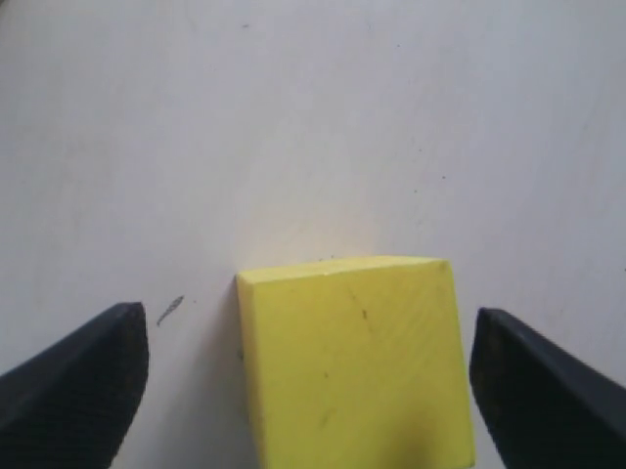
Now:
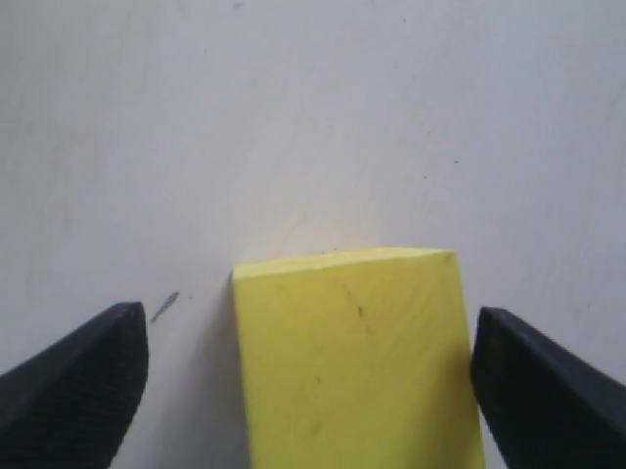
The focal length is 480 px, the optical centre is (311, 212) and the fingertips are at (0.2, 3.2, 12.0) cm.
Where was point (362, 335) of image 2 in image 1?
[366, 336]
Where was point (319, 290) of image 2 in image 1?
[327, 294]
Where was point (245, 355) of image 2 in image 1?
[257, 352]
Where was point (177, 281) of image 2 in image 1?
[180, 286]
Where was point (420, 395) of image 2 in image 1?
[418, 392]
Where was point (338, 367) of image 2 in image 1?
[344, 365]
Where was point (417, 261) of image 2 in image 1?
[414, 269]
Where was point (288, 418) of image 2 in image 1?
[298, 411]
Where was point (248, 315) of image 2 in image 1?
[262, 316]
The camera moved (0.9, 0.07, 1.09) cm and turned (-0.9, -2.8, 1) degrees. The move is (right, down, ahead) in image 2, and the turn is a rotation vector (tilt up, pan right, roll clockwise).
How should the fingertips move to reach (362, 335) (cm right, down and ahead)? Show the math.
Match in image 1: (366, 336)
Lens distortion: small
Without the rotation = (366, 336) rotated by (0.9, 2.8, -1) degrees = (392, 328)
Parallax in x = 392 - 362 = 30 px
Pixels from centre = 392 - 311 = 81 px
Depth = (focal length · move right - pixels from centre · move ahead) / parallax = (480 · 0.9 - 81 · 1.09) / 30 = (432 - 88.29) / 30 = 343.71 / 30 = 11.5 cm
Right of the camera = (x - centre x) · depth / focal length = (362 - 311) · 11.5 / 480 = 1.2 cm
Down from the camera = (y - centre y) · depth / focal length = (335 - 212) · 11.5 / 480 = 2.9 cm
From the fingertips = (right, down, depth) - fingertips = (1.2, 2.9, 11.5) - (0.2, 3.2, 12.0) = (1.0, -0.3, -0.5) cm
Between the fingers? yes
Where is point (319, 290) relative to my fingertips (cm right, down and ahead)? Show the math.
Match in image 1: (327, 294)
Lens distortion: small
Without the rotation = (327, 294) rotated by (0.9, 2.8, -1) degrees = (352, 286)
Parallax in x = 352 - 319 = 33 px
Pixels from centre = 352 - 311 = 41 px
Depth = (focal length · move right - pixels from centre · move ahead) / parallax = (480 · 0.9 - 41 · 1.09) / 33 = (432 - 44.69) / 33 = 387.31 / 33 = 11.7 cm
Right of the camera = (x - centre x) · depth / focal length = (319 - 311) · 11.7 / 480 = 0.2 cm
Down from the camera = (y - centre y) · depth / focal length = (290 - 212) · 11.7 / 480 = 1.9 cm
From the fingertips = (right, down, depth) - fingertips = (0.2, 1.9, 11.7) - (0.2, 3.2, 12.0) = (0.0, -1.3, -0.3) cm
Between the fingers? maybe
